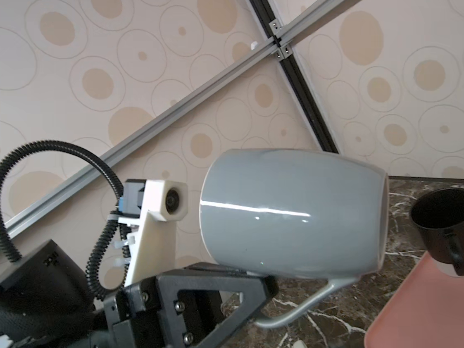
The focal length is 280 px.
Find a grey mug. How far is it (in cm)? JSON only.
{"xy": [291, 207], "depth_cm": 15.5}
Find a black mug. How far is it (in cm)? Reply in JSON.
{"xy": [446, 214], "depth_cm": 43.9}
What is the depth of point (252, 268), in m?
0.17
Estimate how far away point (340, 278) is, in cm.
16.2
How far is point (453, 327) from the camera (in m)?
0.37
